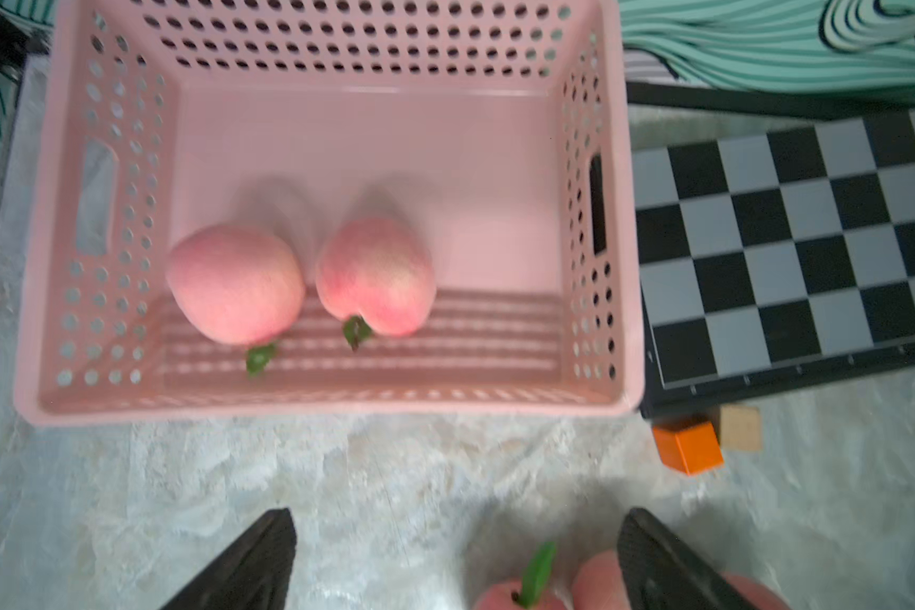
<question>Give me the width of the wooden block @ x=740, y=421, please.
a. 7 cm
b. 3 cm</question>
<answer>b.</answer>
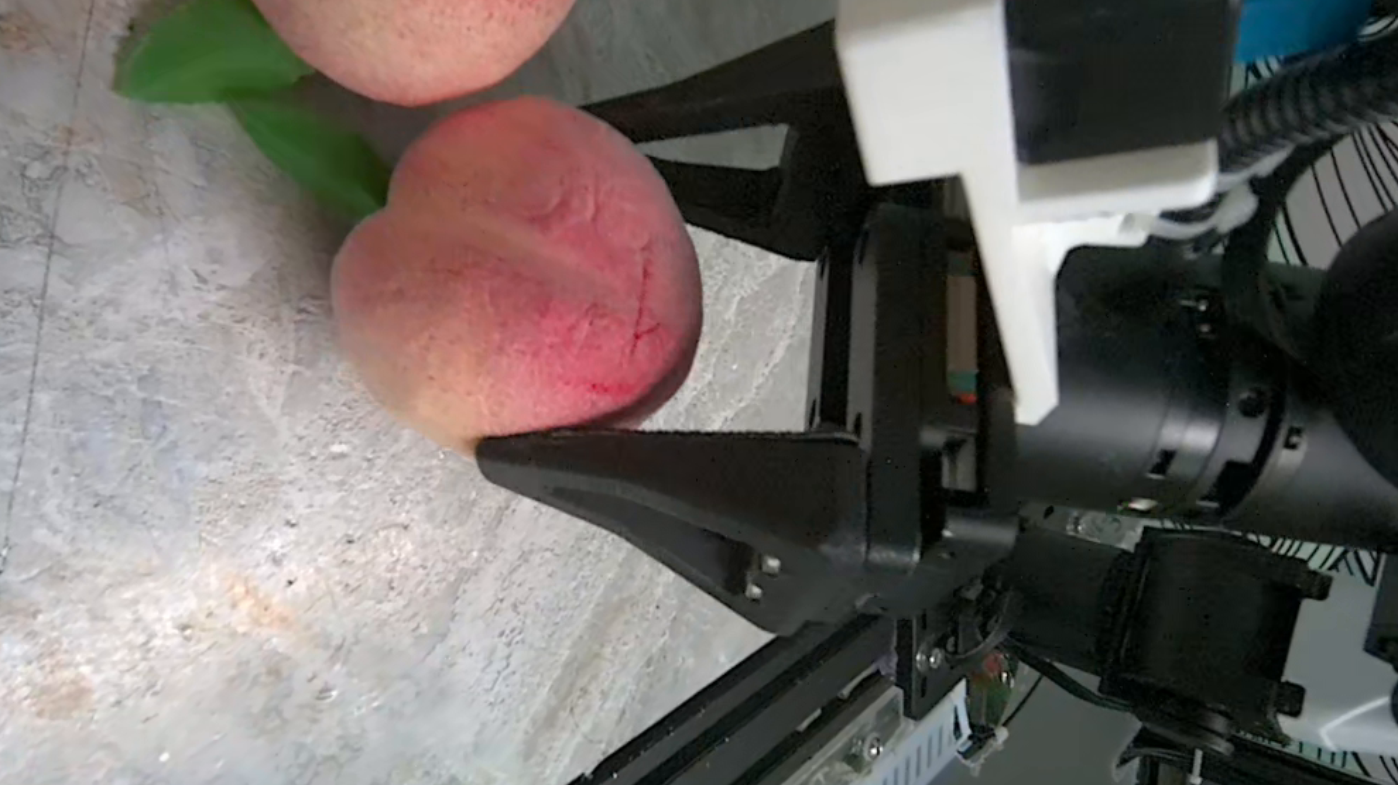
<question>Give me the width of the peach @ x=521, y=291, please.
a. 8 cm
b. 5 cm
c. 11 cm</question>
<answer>a.</answer>
